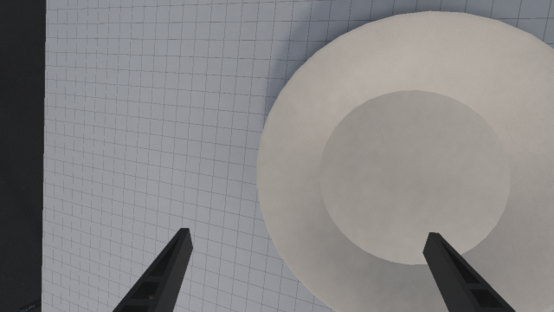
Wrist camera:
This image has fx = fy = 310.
Tell me how far into the scene the plate @ column 415, row 163 sits, measured from the camera. Use centimeters. A rough figure will do. -> 21 centimetres
Depth to point column 281, row 123, please. Use centimeters. A rough figure will do. -> 23 centimetres
checking depth order, point column 375, row 47 or point column 89, row 154 nearer the camera? -> point column 375, row 47
